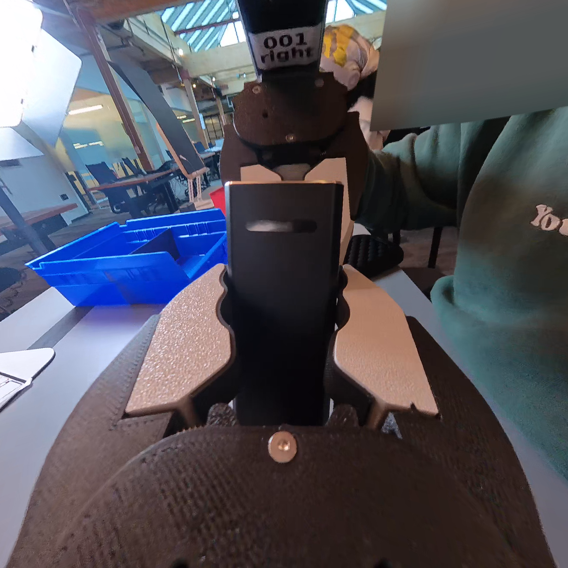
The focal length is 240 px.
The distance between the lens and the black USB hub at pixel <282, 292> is 4.3 in.
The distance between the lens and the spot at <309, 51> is 5.5 in.
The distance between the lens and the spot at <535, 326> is 7.1 in.
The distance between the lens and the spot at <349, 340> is 3.2 in.
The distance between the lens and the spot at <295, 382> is 4.7 in.
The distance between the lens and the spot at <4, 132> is 20.8 in.
